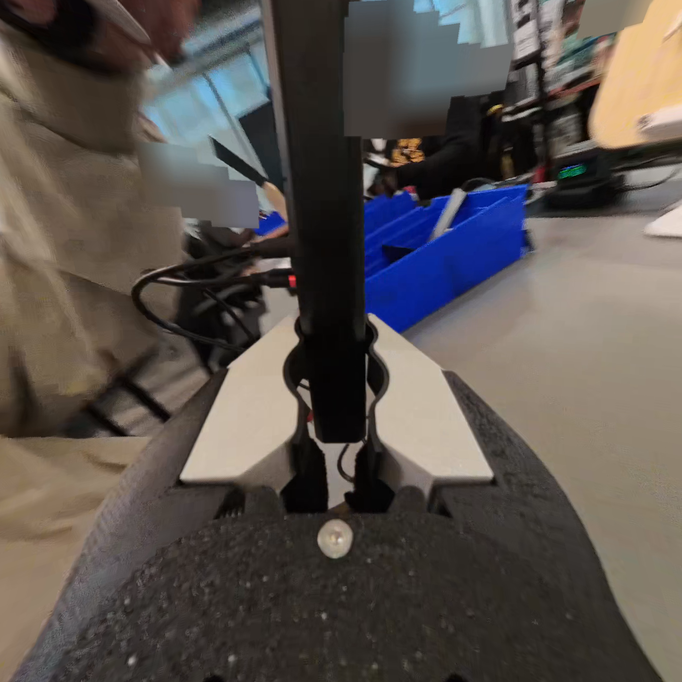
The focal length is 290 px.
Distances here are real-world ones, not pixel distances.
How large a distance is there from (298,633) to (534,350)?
1.060 ft

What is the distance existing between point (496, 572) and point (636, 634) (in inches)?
6.72

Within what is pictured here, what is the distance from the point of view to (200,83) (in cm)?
408.3

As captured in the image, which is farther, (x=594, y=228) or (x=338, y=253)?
(x=594, y=228)

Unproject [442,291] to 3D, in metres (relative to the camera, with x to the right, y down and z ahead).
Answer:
(0.148, -0.073, 0.419)

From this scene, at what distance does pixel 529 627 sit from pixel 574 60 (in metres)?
3.403

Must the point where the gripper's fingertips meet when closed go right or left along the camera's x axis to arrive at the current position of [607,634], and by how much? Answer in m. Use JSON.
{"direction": "right", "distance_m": 0.040}

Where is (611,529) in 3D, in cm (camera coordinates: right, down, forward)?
(15.3, 10.7, 16.2)

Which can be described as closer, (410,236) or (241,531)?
(241,531)

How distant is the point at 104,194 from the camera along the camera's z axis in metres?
0.187

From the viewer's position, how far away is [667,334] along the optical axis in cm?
24.1

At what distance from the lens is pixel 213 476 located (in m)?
0.064

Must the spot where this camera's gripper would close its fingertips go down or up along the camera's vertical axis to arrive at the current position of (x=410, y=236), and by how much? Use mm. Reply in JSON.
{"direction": "up", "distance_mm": 197}

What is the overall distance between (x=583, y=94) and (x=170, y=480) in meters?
3.225

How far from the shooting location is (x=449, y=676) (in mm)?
37

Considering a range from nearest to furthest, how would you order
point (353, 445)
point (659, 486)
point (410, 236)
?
point (659, 486)
point (353, 445)
point (410, 236)

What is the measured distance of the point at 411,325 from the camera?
16.81 inches

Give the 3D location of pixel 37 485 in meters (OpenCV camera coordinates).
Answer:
(-0.295, 0.140, 0.278)

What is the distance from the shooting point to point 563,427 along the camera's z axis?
0.713 feet

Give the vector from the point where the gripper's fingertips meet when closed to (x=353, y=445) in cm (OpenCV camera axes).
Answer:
(1.3, 12.3, 14.3)

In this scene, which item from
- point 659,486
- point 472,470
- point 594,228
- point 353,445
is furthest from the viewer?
point 594,228

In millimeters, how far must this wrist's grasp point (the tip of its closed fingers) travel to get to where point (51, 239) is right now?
203

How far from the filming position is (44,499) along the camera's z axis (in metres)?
0.273

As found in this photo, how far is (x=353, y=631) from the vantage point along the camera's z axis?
4.0 centimetres

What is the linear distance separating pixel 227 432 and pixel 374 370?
2.06 inches

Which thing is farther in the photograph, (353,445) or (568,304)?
(568,304)

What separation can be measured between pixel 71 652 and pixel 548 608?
67 mm
